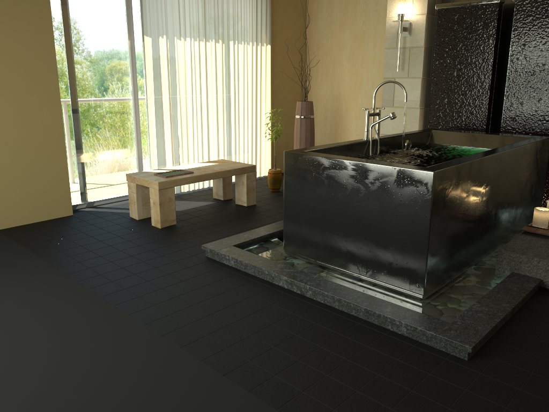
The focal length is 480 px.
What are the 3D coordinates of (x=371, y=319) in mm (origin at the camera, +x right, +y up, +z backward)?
(501, -621, -2447)

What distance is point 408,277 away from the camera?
269cm

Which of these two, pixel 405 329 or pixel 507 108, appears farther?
pixel 507 108

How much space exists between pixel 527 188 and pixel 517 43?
1439mm

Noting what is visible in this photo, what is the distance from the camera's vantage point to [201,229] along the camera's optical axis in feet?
13.0

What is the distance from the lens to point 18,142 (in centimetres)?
396

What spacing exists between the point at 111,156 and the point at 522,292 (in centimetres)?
380

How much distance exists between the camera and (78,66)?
4.37 m

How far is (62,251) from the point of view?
347 cm

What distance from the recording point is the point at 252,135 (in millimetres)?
5814

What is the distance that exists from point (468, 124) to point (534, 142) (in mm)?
1101

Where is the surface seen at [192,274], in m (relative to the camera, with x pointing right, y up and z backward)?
(-0.53, -0.49, -3.05)

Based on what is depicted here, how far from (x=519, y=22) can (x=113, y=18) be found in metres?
3.73

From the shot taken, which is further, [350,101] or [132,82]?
[350,101]

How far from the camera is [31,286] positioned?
9.46 feet

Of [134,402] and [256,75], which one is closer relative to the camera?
[134,402]

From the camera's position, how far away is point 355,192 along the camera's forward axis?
2840 mm

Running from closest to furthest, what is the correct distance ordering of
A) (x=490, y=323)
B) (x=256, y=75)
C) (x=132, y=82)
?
(x=490, y=323), (x=132, y=82), (x=256, y=75)

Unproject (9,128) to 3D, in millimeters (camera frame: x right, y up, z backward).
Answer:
(-2167, 575, -3893)

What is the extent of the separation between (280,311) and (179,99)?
10.2 feet

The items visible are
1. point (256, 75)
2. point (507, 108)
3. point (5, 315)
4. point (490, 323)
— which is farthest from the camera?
point (256, 75)

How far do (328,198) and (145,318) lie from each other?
4.25ft

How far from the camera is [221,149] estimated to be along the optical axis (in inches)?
216
